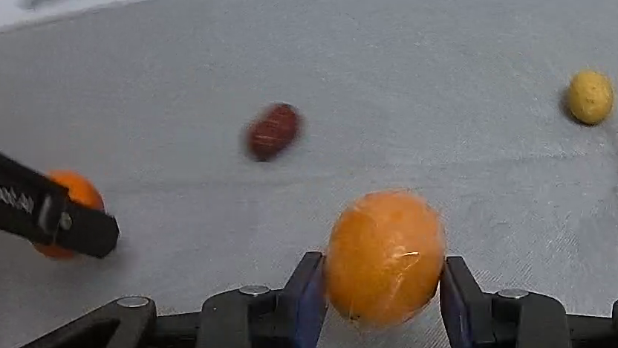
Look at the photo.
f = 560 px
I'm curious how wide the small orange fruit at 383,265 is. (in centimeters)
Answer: approx. 2.8 cm
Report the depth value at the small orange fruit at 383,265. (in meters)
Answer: approx. 0.126 m
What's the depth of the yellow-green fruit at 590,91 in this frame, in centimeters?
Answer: approx. 27.4 cm
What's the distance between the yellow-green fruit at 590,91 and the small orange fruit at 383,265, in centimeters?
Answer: approx. 18.9 cm
